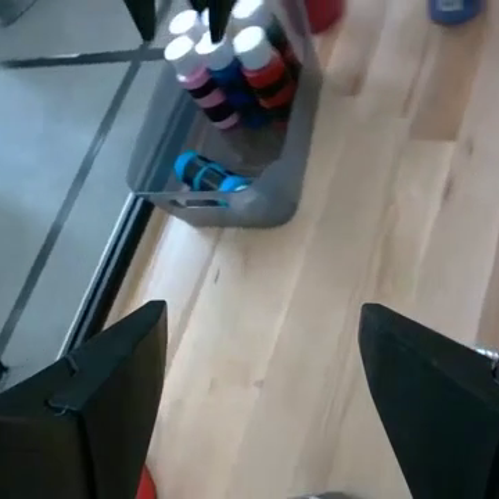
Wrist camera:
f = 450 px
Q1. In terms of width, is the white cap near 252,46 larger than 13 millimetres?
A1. yep

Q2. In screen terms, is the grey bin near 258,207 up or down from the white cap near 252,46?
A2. down

